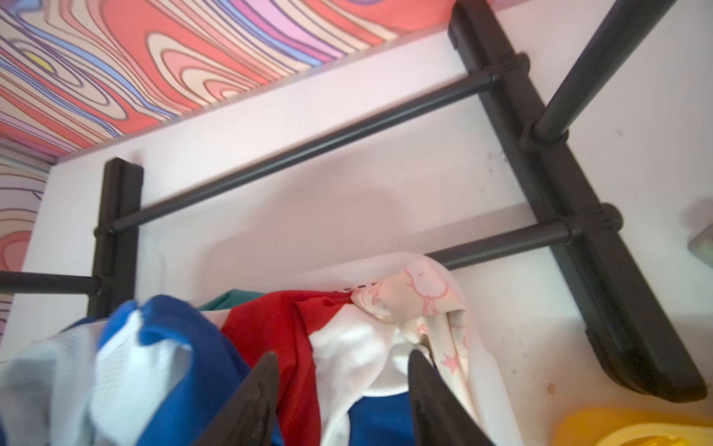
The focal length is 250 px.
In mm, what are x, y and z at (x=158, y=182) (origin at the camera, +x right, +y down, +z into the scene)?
(-313, -63, 419)

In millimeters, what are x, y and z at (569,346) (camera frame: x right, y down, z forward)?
(188, 97, 208)

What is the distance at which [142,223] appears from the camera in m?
0.36

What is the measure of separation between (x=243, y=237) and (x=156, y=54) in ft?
0.96

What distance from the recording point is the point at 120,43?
355 millimetres

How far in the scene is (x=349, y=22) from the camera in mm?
353

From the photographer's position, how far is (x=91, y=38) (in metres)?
0.35

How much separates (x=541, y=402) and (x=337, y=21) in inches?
18.13

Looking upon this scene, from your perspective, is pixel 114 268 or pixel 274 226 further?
pixel 114 268

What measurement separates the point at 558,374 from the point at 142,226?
1.808ft

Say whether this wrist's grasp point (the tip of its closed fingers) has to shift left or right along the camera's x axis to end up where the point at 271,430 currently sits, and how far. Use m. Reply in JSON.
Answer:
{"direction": "left", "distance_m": 0.026}

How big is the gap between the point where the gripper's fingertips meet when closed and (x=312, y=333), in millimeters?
57

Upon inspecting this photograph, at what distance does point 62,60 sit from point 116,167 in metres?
0.15

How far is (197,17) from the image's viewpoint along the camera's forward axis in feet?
1.10

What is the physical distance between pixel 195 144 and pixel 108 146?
0.783ft

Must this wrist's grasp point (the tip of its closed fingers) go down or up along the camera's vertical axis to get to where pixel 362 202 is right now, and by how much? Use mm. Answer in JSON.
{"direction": "up", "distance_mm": 74}

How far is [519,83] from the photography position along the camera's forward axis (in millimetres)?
241

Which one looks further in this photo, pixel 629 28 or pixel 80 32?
pixel 80 32

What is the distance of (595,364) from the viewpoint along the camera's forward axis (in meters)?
0.20

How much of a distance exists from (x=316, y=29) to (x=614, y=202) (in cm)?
39.6

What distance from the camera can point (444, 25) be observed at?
13.19 inches

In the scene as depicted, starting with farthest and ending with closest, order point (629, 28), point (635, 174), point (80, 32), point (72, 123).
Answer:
point (72, 123) → point (80, 32) → point (635, 174) → point (629, 28)

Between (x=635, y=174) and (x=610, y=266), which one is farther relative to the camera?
(x=635, y=174)

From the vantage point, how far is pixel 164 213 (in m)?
0.35

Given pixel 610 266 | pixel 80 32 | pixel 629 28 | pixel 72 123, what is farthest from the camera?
pixel 72 123

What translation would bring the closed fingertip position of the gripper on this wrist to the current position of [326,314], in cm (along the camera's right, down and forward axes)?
(-1.1, 0.1, 5.5)

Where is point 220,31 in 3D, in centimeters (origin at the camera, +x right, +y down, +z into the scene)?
(-17.4, -25.2, 35.2)
